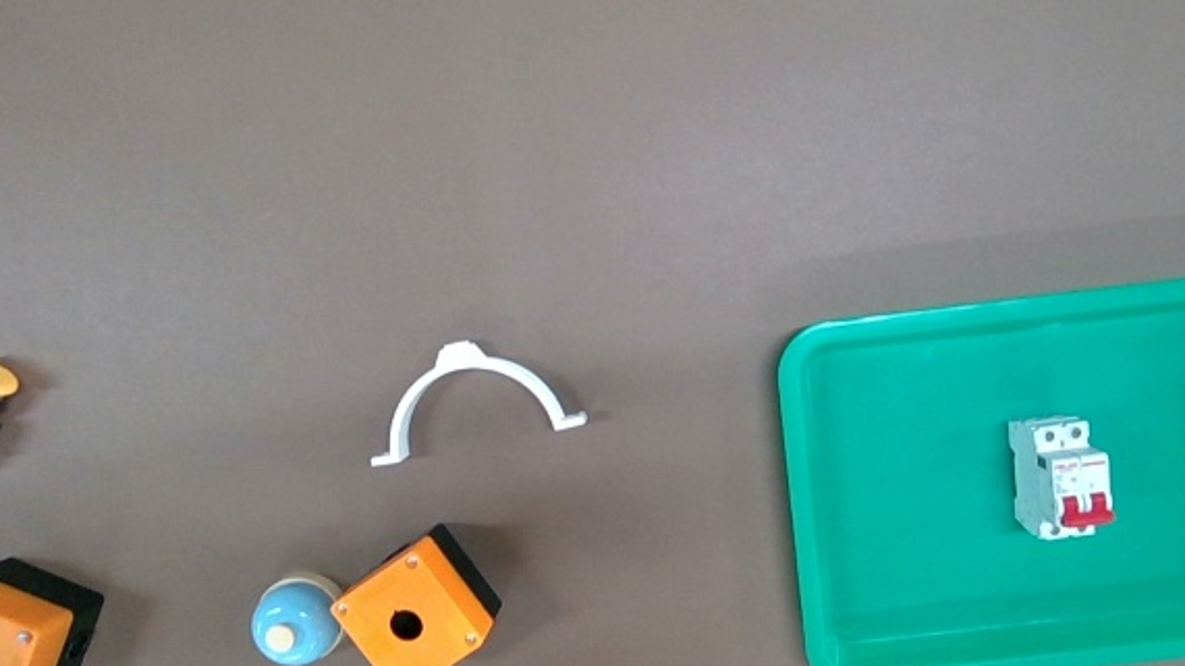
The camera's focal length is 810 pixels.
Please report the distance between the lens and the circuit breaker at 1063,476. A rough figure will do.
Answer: 50 cm, roughly.
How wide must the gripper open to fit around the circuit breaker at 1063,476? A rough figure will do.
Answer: Best guess: 6 cm.
